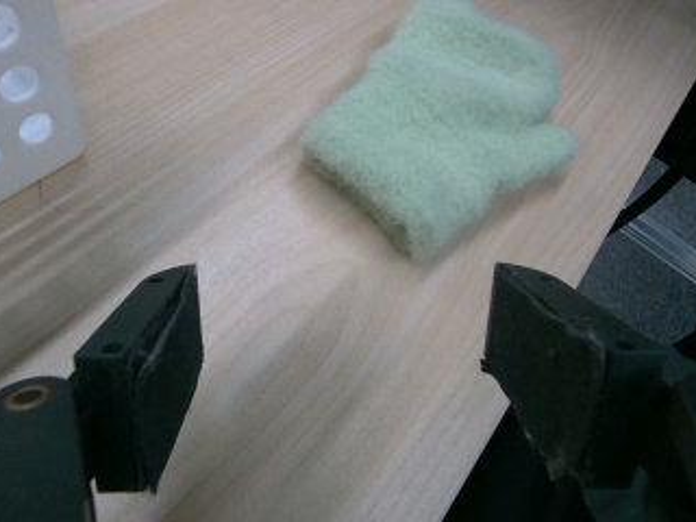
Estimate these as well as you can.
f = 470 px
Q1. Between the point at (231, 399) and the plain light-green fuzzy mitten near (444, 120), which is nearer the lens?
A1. the point at (231, 399)

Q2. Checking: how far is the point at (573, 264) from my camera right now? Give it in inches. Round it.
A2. 7 inches

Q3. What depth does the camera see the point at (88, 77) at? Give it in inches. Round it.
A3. 6 inches

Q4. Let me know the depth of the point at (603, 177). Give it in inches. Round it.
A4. 8 inches

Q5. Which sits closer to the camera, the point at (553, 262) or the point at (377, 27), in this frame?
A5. the point at (553, 262)

